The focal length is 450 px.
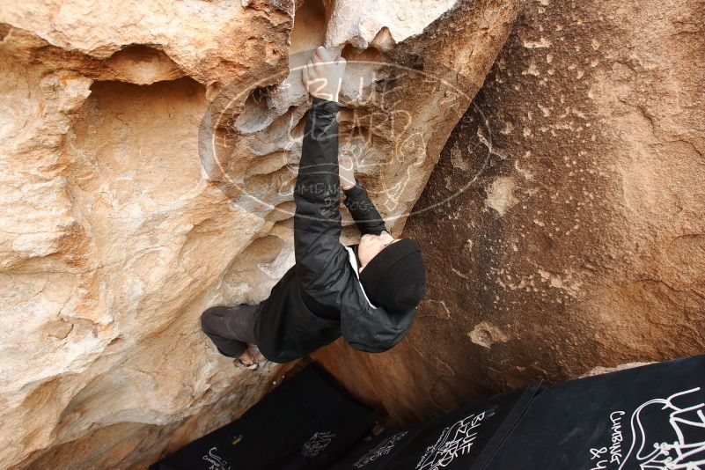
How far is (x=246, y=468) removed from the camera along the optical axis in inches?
82.7

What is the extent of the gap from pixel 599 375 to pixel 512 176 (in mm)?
560

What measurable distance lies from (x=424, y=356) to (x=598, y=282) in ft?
2.60

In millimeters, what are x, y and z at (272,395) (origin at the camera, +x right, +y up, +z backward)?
(-424, -850, -2400)

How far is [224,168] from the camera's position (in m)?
1.05

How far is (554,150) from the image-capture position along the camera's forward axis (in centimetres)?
116

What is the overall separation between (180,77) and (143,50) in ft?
0.30

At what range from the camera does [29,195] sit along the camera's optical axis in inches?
33.0

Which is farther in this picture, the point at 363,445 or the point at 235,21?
the point at 363,445

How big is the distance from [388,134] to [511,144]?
33 centimetres

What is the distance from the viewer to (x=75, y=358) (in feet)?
3.57

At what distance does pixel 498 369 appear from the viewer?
156cm

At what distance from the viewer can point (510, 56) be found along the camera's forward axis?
1.15 meters

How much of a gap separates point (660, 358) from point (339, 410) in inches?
62.6

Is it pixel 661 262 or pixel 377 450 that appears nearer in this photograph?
pixel 661 262

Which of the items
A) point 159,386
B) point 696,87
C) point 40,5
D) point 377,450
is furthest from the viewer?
point 377,450

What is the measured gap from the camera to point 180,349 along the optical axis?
150 cm

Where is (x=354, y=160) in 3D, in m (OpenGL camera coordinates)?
(0.00, 0.20, -1.25)

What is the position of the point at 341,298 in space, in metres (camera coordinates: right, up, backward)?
(-0.03, -0.14, -1.02)

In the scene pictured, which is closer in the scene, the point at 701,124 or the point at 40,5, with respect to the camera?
the point at 40,5

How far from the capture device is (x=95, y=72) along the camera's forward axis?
78cm

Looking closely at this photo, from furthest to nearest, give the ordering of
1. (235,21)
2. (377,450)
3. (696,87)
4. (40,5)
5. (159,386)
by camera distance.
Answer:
(377,450)
(159,386)
(696,87)
(235,21)
(40,5)

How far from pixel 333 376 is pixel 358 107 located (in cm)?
181
